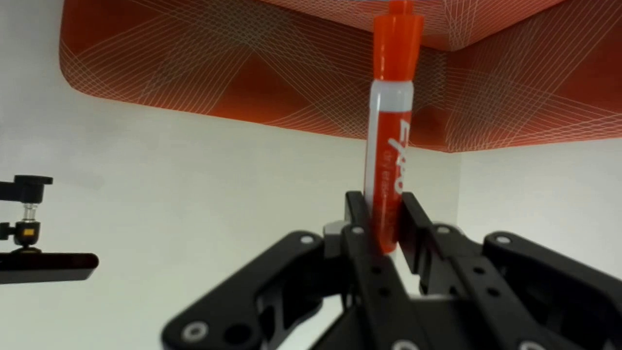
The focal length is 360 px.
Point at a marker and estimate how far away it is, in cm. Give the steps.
Location: (391, 136)
Endpoints: (369, 124), (410, 127)
Size in the image = √((410 - 369)² + (127 - 124)²) = 41 px
True size ≈ 1.6 cm
Depth = focal length · true size / size in the image = 360 · 1.6 / 41 = 14.0 cm
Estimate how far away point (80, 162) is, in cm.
101.7
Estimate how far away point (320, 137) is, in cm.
128.4
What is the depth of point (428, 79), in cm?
129.0
